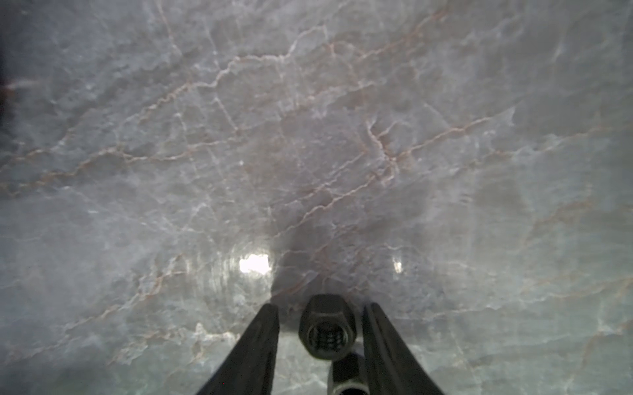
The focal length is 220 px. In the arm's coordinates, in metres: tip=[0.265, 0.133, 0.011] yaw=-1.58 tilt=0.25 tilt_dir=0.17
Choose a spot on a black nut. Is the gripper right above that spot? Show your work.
Black nut: pixel (328, 320)
Spot straight below the gripper: (318, 319)
Error right in the image ≈ 0.004 m
Error up in the image ≈ 0.010 m
Image right, in the arm's axes = (cos(yaw), sin(yaw)) = (cos(-1.58), sin(-1.58)) = (-0.009, -1.000)
Image up, in the arm's axes = (-sin(yaw), cos(yaw)) = (1.000, -0.009)
Move = error right × image right + error up × image up = 0.004 × (-0.009, -1.000) + 0.010 × (1.000, -0.009) = (0.010, -0.004) m
Goal = tip + move = (0.265, 0.133) + (0.010, -0.004) = (0.275, 0.129) m
Length of the move = √(0.010² + (-0.004)²) = 0.011 m
Lined up (within 0.02 m)? 0.011 < 0.02, so yes
